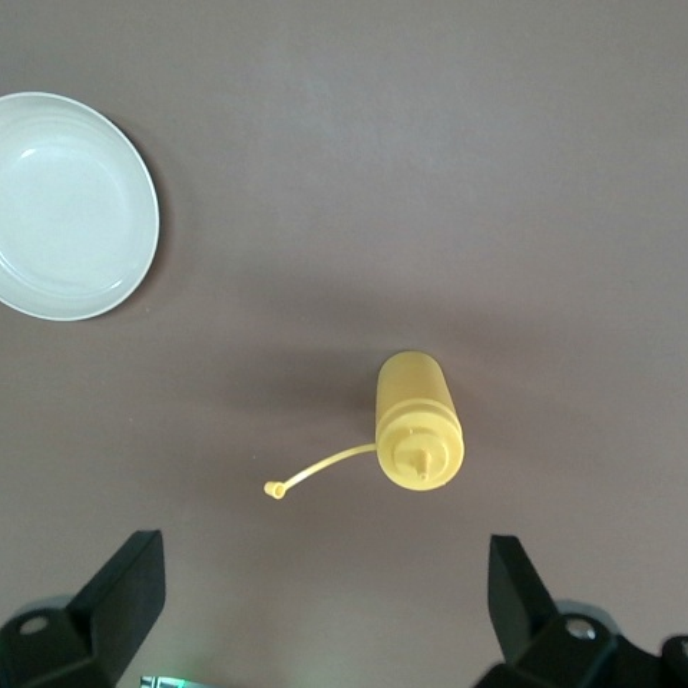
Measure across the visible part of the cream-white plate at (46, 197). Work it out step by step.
Physical size ≈ 20.0 cm
Edges: (48, 93), (48, 318)
Size in the image = 318 - 93 = 225 px
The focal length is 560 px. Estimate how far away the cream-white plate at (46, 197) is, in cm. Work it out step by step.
Distance from the camera = focal length × physical size / size in the image = 560 × 20.0 / 225 = 49.8 cm
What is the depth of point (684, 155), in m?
0.494
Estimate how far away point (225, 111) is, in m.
0.493
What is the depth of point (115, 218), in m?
0.514
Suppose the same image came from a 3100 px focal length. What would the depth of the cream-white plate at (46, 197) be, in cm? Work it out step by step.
Distance from the camera = focal length × physical size / size in the image = 3100 × 20.0 / 225 = 275.6 cm
